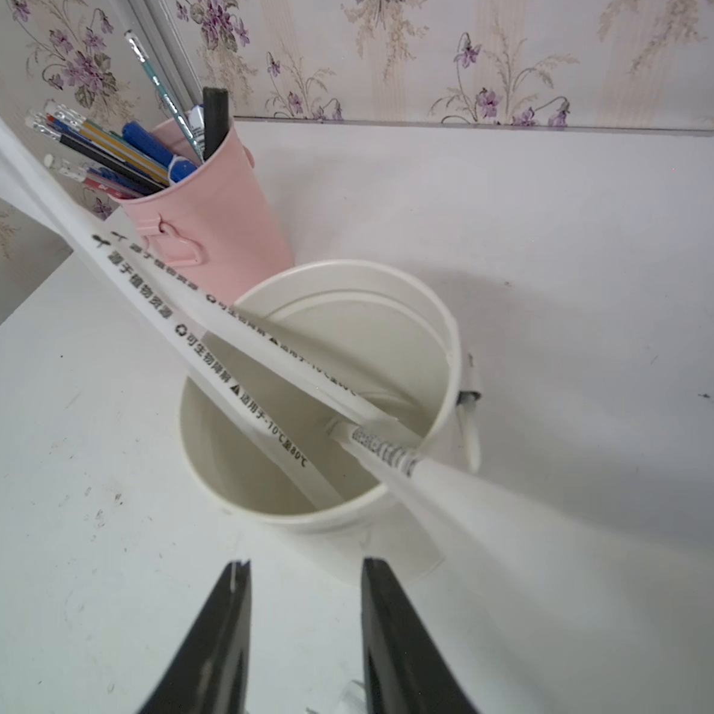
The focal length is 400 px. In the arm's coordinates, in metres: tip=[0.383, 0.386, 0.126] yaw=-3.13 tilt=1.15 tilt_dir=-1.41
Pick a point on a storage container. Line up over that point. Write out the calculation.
Storage container: pixel (341, 530)
Spot straight below the gripper: (383, 635)
Gap right in the image ~ 0.007 m, after correcting for the viewing angle (in raw pixels, the point is left of the landing spot)
Gap up in the image ~ 0.014 m
Image right, in the arm's axes = (cos(yaw), sin(yaw)) = (cos(-3.13), sin(-3.13)) = (-1.000, -0.012)
Image up, in the arm's axes = (-sin(yaw), cos(yaw)) = (0.012, -1.000)
Move = gap right * image right + gap up * image up = 0.007 * (-1.000, -0.012) + 0.014 * (0.012, -1.000) = (-0.007, -0.014) m
Target = tip + move = (0.383, 0.386) + (-0.007, -0.014) = (0.376, 0.372) m
Length of the move = sqrt((-0.007)**2 + (-0.014)**2) = 0.016 m
Lined up before moving (within 0.02 m)? 0.016 < 0.02, so yes
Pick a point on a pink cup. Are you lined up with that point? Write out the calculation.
Pink cup: pixel (217, 229)
Spot straight below the gripper: (383, 635)
Gap right in the image ~ -0.069 m
Gap up in the image ~ 0.201 m
Image right, in the arm's axes = (cos(yaw), sin(yaw)) = (cos(-3.13), sin(-3.13)) = (-1.000, -0.012)
Image up, in the arm's axes = (-sin(yaw), cos(yaw)) = (0.012, -1.000)
Move = gap right * image right + gap up * image up = -0.069 * (-1.000, -0.012) + 0.201 * (0.012, -1.000) = (0.071, -0.200) m
Target = tip + move = (0.383, 0.386) + (0.071, -0.200) = (0.454, 0.186) m
Length of the move = sqrt(0.071**2 + (-0.200)**2) = 0.212 m
Lined up (within 0.02 m)? 0.212 >= 0.02, so no
